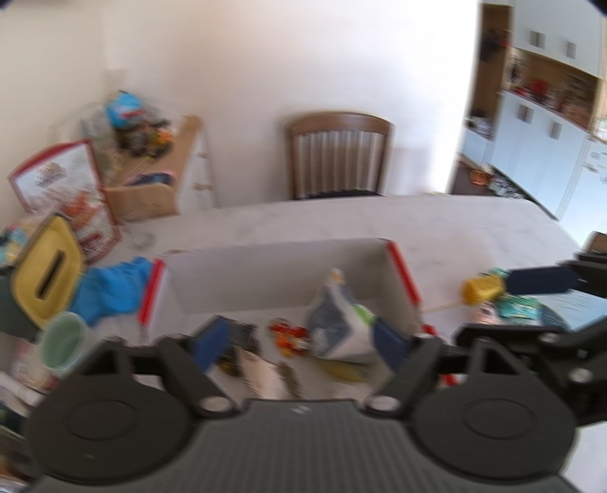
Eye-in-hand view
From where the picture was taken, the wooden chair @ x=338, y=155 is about 116.4cm away.
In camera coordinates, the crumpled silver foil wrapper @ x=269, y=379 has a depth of 25.6cm.
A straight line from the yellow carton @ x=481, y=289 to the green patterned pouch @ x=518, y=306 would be 7.2cm long.
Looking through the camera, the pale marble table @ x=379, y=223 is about 53.6cm away.
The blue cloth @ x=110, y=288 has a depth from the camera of 35.1cm.
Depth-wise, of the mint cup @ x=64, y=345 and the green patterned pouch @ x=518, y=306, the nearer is the mint cup.
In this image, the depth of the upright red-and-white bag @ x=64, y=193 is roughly 35.7cm.
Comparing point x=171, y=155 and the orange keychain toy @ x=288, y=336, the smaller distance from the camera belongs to the orange keychain toy @ x=288, y=336.
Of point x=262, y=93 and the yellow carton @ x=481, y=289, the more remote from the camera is point x=262, y=93.
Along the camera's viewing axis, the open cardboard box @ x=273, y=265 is 33.6cm out.
